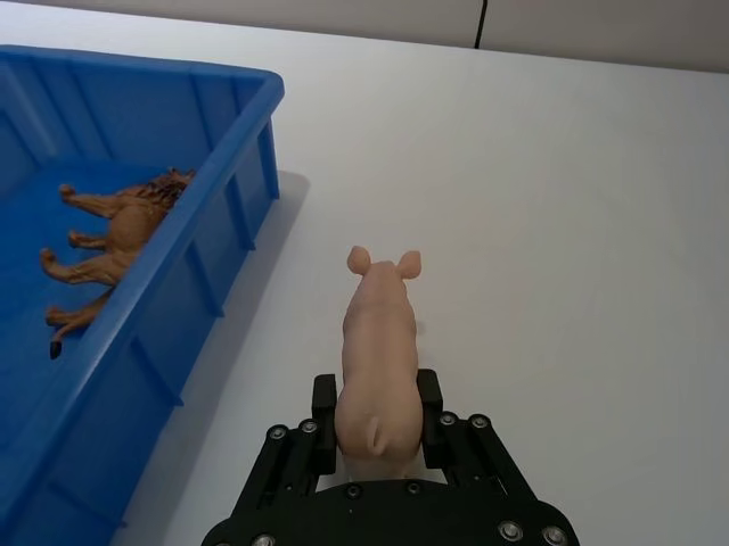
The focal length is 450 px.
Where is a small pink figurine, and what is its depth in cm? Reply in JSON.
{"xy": [378, 418], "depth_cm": 14.6}
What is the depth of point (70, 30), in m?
0.44
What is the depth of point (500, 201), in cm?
29.0
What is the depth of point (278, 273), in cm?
24.3
